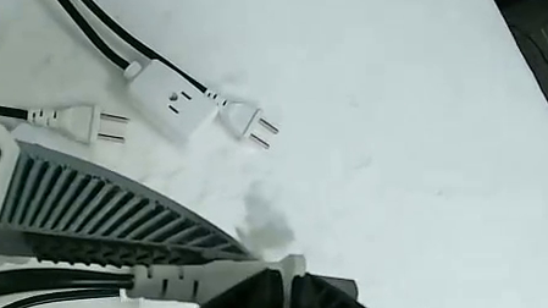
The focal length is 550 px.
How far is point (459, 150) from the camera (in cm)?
41.1
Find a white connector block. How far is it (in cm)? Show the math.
Pixel: (166, 98)
Edges: (129, 67), (198, 126)
Size in the image = sqrt((198 - 129)^2 + (126 - 67)^2) = 91 px
Actual size ≈ 5.2 cm
Depth = focal length * actual size / size in the image = 550 * 5.2 / 91 = 31.4 cm
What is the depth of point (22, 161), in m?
0.117
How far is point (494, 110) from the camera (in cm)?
43.0
